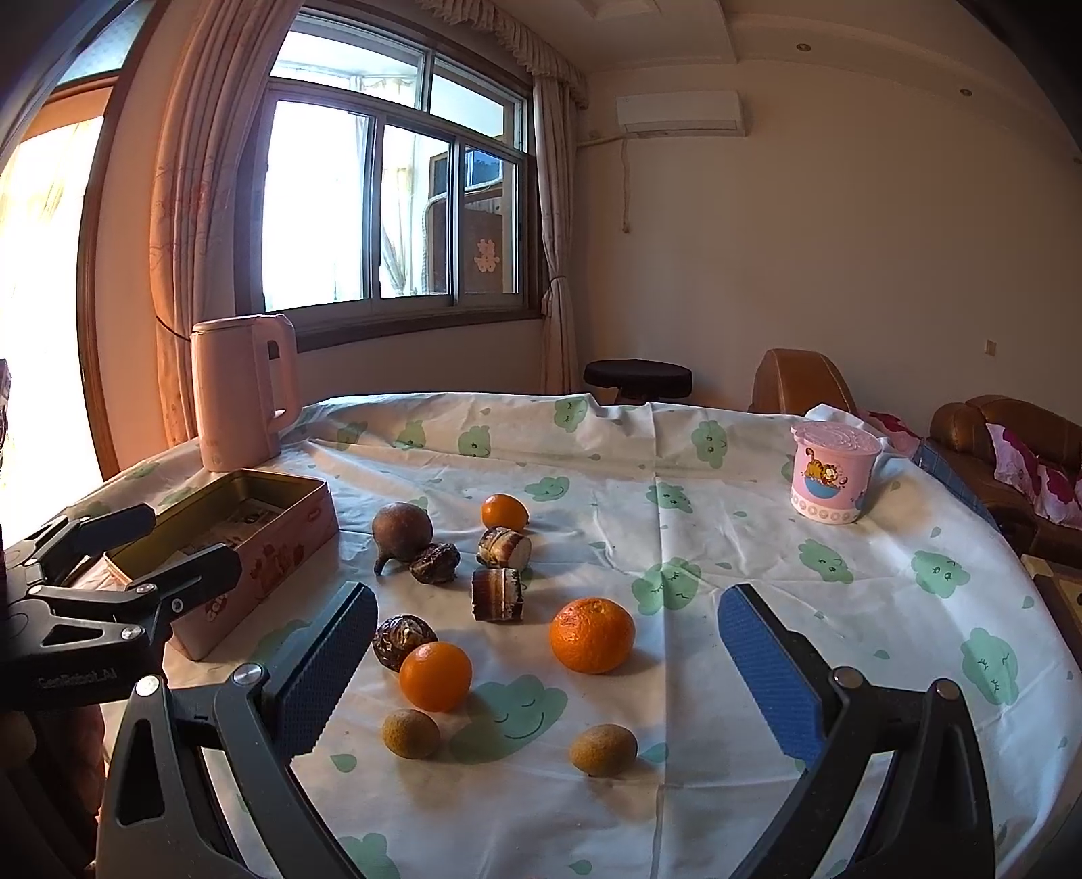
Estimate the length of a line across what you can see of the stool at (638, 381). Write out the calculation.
Physical size ≈ 57.0 cm
Opposite edges: (585, 381), (692, 381)
Size in the image = 692 - 585 = 107 px
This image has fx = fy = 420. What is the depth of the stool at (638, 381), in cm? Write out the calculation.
Depth = focal length * physical size / size in the image = 420 * 57.0 / 107 = 223.7 cm
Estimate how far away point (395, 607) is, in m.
0.258
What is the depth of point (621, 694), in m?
0.194
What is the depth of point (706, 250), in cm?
211.0
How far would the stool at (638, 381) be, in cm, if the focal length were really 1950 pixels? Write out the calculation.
Depth = focal length * physical size / size in the image = 1950 * 57.0 / 107 = 1038.8 cm
